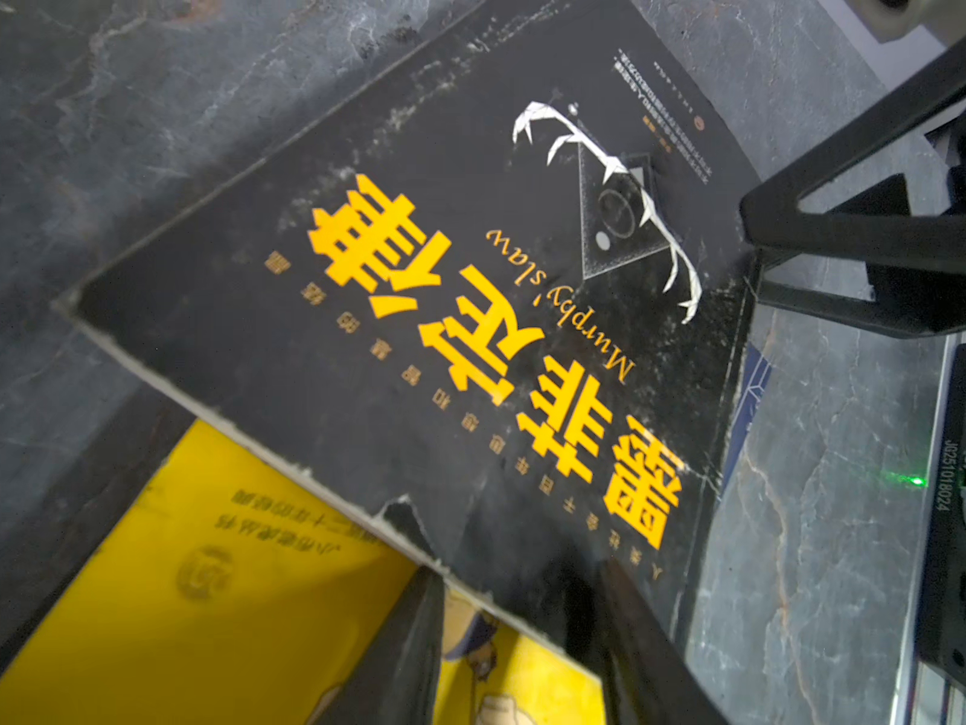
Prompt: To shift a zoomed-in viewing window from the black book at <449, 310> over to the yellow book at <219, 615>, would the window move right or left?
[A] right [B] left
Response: [B]

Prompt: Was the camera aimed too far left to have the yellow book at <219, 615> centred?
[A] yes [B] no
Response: [B]

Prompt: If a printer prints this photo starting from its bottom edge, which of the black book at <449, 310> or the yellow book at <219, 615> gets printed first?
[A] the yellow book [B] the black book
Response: [A]

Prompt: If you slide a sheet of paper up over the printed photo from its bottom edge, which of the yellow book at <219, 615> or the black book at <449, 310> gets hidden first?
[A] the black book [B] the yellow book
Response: [B]

